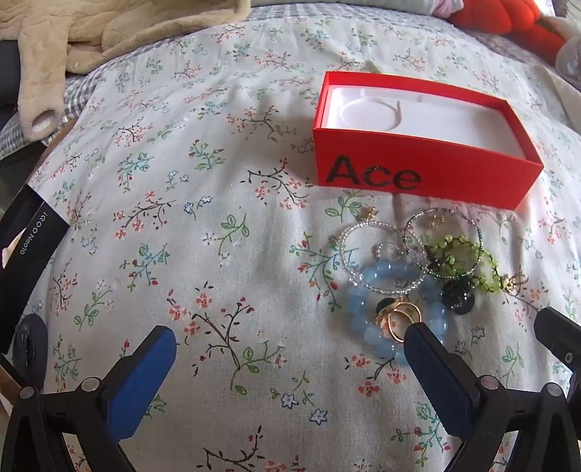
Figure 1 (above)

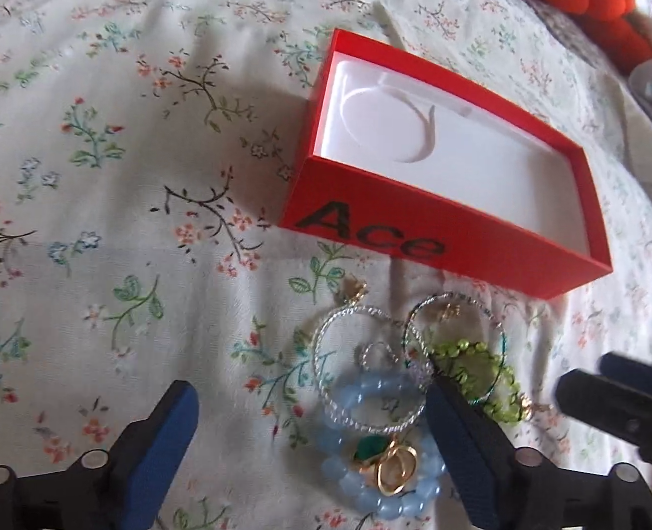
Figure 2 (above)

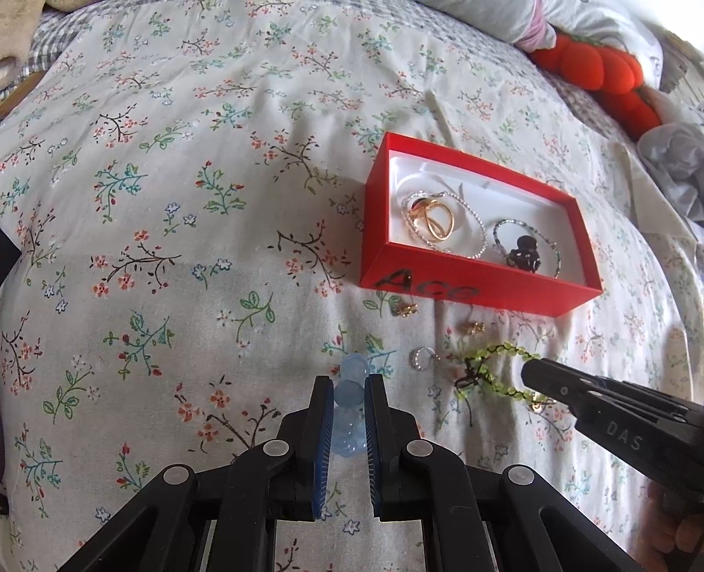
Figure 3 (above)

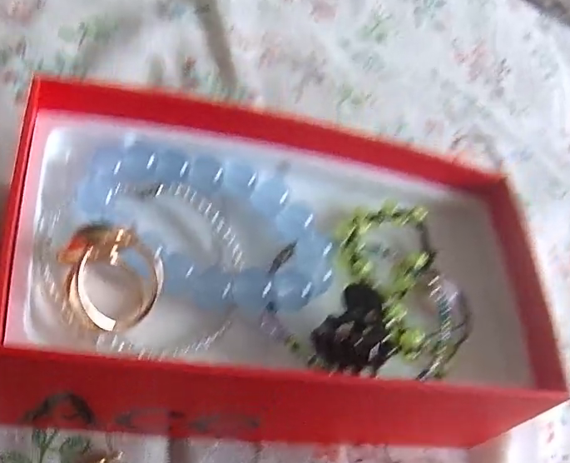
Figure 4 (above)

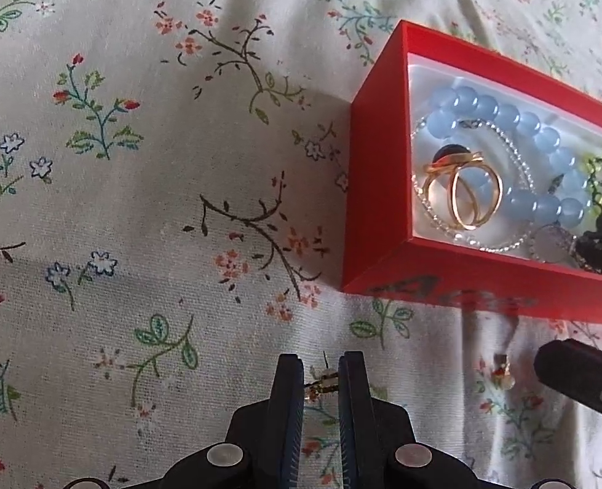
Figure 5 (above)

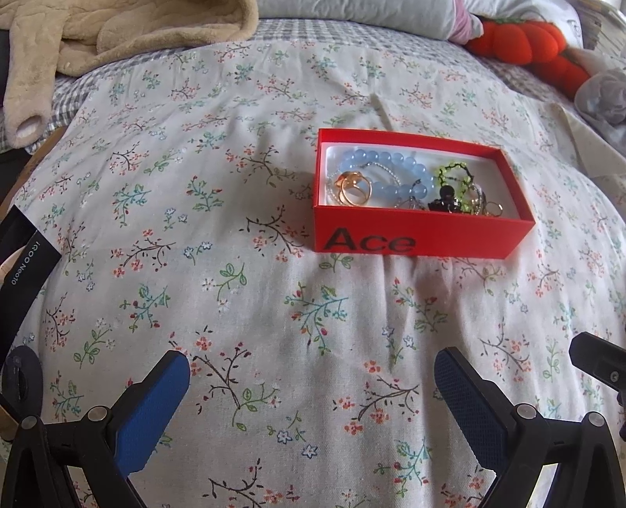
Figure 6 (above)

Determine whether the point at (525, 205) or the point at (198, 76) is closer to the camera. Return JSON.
{"result": "point at (525, 205)"}
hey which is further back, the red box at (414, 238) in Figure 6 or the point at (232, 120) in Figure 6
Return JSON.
{"result": "point at (232, 120) in Figure 6"}
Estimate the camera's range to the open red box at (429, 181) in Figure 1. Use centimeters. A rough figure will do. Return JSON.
{"result_cm": 17}
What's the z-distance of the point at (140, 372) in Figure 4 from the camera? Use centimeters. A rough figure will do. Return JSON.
{"result_cm": 14}
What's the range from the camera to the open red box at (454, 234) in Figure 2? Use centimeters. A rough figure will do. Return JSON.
{"result_cm": 16}
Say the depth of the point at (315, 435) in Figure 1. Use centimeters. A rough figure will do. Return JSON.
{"result_cm": 12}
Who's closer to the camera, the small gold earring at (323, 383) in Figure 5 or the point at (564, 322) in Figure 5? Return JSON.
{"result": "small gold earring at (323, 383) in Figure 5"}
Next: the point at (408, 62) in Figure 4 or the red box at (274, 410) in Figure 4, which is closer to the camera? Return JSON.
{"result": "red box at (274, 410) in Figure 4"}
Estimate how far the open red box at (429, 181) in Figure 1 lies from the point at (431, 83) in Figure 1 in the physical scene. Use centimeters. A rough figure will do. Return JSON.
{"result_cm": 10}
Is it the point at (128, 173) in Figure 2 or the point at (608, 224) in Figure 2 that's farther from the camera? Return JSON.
{"result": "point at (608, 224) in Figure 2"}
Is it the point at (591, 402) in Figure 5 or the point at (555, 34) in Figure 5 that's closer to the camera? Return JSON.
{"result": "point at (591, 402) in Figure 5"}
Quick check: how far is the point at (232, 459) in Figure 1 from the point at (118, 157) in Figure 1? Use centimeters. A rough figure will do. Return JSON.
{"result_cm": 31}
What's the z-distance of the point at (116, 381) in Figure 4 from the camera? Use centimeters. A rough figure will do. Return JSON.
{"result_cm": 14}
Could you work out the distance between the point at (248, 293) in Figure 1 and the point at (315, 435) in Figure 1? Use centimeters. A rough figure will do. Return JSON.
{"result_cm": 10}
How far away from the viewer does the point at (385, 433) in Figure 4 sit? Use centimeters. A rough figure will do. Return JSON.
{"result_cm": 20}
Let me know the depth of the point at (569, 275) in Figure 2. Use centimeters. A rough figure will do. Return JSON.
{"result_cm": 18}
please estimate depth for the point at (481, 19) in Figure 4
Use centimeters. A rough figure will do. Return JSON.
{"result_cm": 47}
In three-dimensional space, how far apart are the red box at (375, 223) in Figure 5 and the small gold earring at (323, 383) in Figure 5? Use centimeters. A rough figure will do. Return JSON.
{"result_cm": 6}
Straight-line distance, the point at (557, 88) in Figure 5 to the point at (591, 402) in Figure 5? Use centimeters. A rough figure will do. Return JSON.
{"result_cm": 13}
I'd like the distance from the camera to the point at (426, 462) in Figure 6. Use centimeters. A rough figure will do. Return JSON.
{"result_cm": 15}
